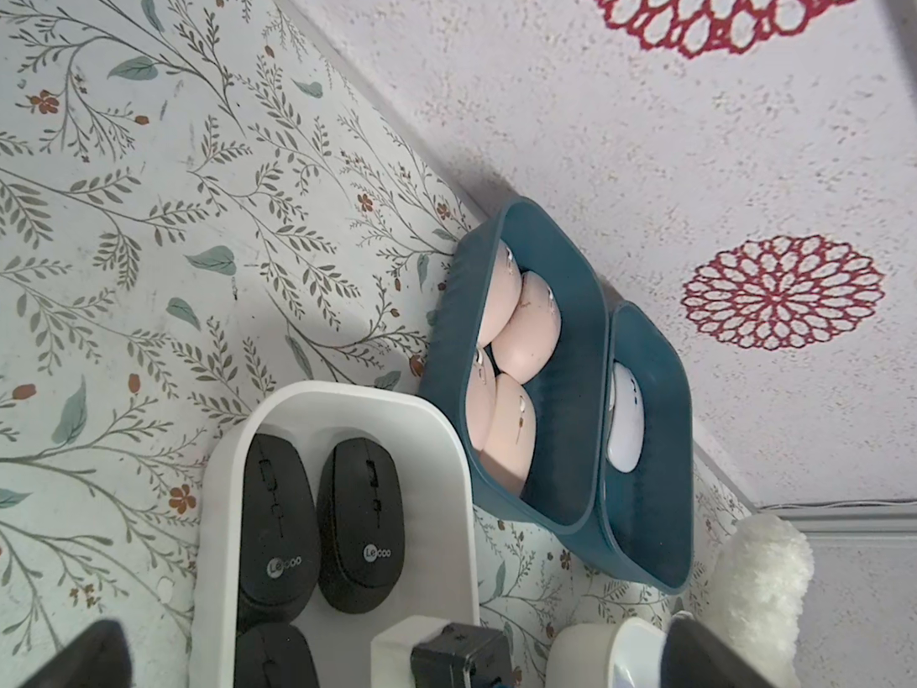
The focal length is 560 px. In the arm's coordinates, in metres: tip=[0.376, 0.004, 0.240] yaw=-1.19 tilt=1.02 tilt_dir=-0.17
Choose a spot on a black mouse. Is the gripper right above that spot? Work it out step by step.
Black mouse: at (361, 499)
Spot straight below the gripper: (74, 583)
Offset right in the image ≈ 0.145 m
Offset up in the image ≈ 0.041 m
Image right, in the arm's axes = (cos(yaw), sin(yaw)) = (cos(-1.19), sin(-1.19)) = (0.372, -0.928)
Image up, in the arm's axes = (-sin(yaw), cos(yaw)) = (0.928, 0.372)
Move = offset right × image right + offset up × image up = 0.145 × (0.372, -0.928) + 0.041 × (0.928, 0.372) = (0.092, -0.119) m
Target = tip + move = (0.376, 0.004) + (0.092, -0.119) = (0.468, -0.115) m
Length of the move = √(0.092² + (-0.119)²) = 0.150 m
Lined up (within 0.02 m)? 0.150 ≥ 0.02, so no
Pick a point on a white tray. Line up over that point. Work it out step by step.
White tray: at (411, 440)
Spot straight below the gripper: (74, 583)
Offset right in the image ≈ 0.180 m
Offset up in the image ≈ 0.078 m
Image right, in the arm's axes = (cos(yaw), sin(yaw)) = (cos(-1.19), sin(-1.19)) = (0.372, -0.928)
Image up, in the arm's axes = (-sin(yaw), cos(yaw)) = (0.928, 0.372)
Move = offset right × image right + offset up × image up = 0.180 × (0.372, -0.928) + 0.078 × (0.928, 0.372) = (0.139, -0.138) m
Target = tip + move = (0.376, 0.004) + (0.139, -0.138) = (0.515, -0.134) m
Length of the move = √(0.139² + (-0.138)²) = 0.196 m
Lined up before the move (within 0.02 m)? 0.196 ≥ 0.02, so no
